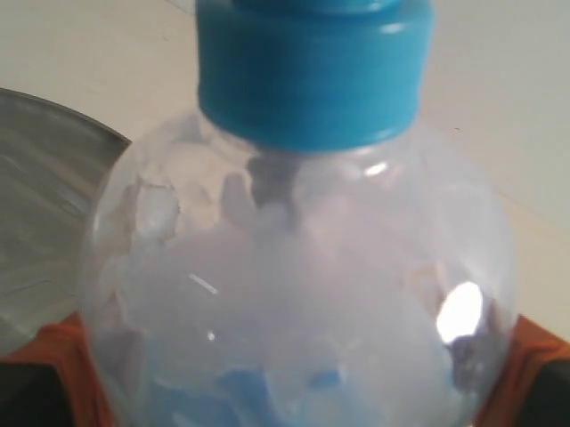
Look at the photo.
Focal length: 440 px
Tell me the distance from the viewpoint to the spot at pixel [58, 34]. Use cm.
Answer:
It's 38.5cm away.
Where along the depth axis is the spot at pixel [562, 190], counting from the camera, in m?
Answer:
It's 0.521m away.
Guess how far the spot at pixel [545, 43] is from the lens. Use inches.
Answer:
The depth is 17.1in.
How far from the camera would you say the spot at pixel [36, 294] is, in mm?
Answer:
About 227mm from the camera.
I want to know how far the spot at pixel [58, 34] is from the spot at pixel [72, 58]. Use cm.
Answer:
About 3.5cm.
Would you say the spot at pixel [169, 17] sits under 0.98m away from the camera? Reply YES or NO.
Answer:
YES
